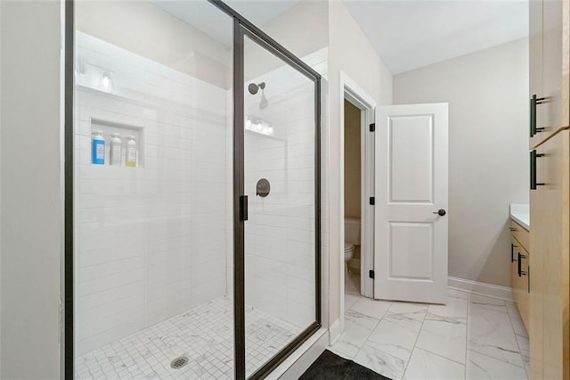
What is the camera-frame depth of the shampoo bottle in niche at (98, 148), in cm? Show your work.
Opposite edges: (98, 131), (98, 164)
Actual size across the view ~ 22.9 cm
Apparent size = 164 - 131 = 33 px
Focal length ~ 260 px
Depth = focal length * actual size / apparent size = 260 * 22.9 / 33 = 180.4 cm
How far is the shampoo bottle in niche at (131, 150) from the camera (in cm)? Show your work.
Opposite edges: (131, 136), (131, 167)
Actual size across the view ~ 22.9 cm
Apparent size = 167 - 136 = 31 px
Depth = focal length * actual size / apparent size = 260 * 22.9 / 31 = 192.1 cm
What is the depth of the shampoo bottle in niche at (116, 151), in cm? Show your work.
Opposite edges: (116, 133), (116, 165)
Actual size across the view ~ 22.7 cm
Apparent size = 165 - 133 = 32 px
Depth = focal length * actual size / apparent size = 260 * 22.7 / 32 = 184.4 cm
